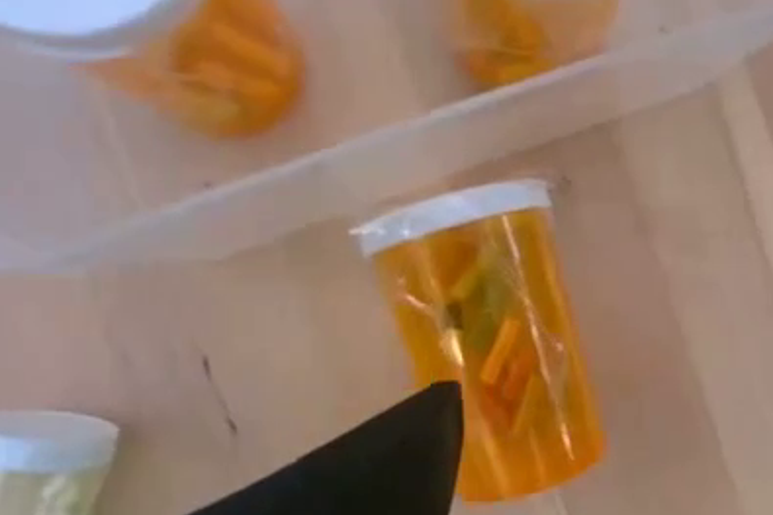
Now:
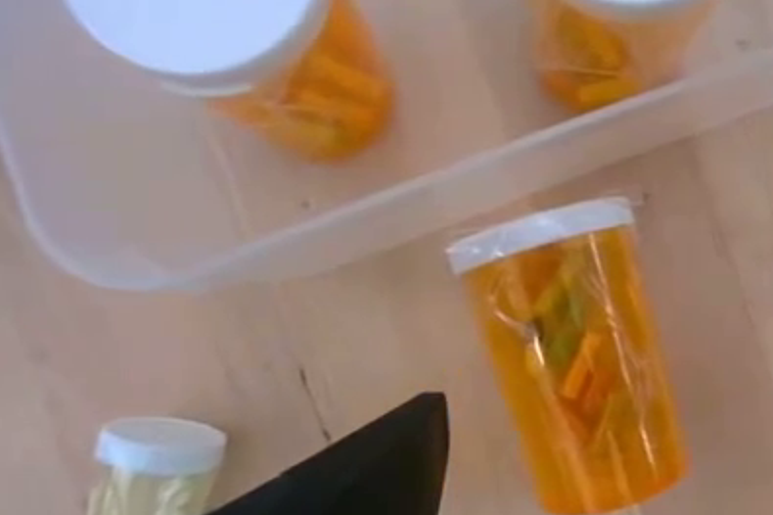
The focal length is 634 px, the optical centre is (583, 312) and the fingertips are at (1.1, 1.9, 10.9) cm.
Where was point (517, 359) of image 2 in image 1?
[432, 345]
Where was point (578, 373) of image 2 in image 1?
[496, 358]
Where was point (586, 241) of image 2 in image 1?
[499, 223]
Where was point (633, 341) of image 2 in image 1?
[547, 324]
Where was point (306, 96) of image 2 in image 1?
[204, 68]
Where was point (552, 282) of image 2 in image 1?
[471, 267]
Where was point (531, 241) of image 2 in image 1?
[442, 222]
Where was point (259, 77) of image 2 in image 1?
[136, 40]
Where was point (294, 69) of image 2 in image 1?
[179, 34]
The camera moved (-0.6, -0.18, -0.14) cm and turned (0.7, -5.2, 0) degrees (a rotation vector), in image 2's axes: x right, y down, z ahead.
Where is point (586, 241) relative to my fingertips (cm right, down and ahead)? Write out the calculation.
In image 1: (499, 223)
Lens distortion: small
Without the rotation = (499, 223) rotated by (-0.7, 5.2, 0) degrees = (557, 232)
Disparity in x = 557 - 586 = -29 px
Pixels from centre = 557 - 583 = -26 px
Depth = (focal length * move right - pixels from centre * move ahead) / disparity = (634 * (-0.6) - (-26) * (-0.14)) / (-29) = (-380.4 - 3.64) / (-29) = -384.04 / (-29) = 13.2 cm
Right of the camera = (x - centre x) * depth / focal length = (586 - 583) * 13.2 / 634 = 0.1 cm
Down from the camera = (y - centre y) * depth / focal length = (241 - 312) * 13.2 / 634 = -1.5 cm
From the fingertips = (right, down, depth) - fingertips = (0.1, -1.5, 13.2) - (1.1, 1.9, 10.9) = (-1.0, -3.4, 2.3) cm
If I closed now, would that point be between the fingertips? no
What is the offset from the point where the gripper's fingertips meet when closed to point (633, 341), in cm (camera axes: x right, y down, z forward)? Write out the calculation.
In image 1: (547, 324)
Lens distortion: small
Without the rotation = (547, 324) rotated by (-0.7, 5.2, 0) degrees = (605, 332)
Disparity in x = 605 - 633 = -28 px
Pixels from centre = 605 - 583 = 22 px
Depth = (focal length * move right - pixels from centre * move ahead) / disparity = (634 * (-0.6) - 22 * (-0.14)) / (-28) = (-380.4 - (-3.08)) / (-28) = -377.32 / (-28) = 13.5 cm
Right of the camera = (x - centre x) * depth / focal length = (633 - 583) * 13.5 / 634 = 1.1 cm
Down from the camera = (y - centre y) * depth / focal length = (341 - 312) * 13.5 / 634 = 0.6 cm
From the fingertips = (right, down, depth) - fingertips = (1.1, 0.6, 13.5) - (1.1, 1.9, 10.9) = (0.0, -1.3, 2.6) cm
If I closed now, would that point be between the fingertips? no
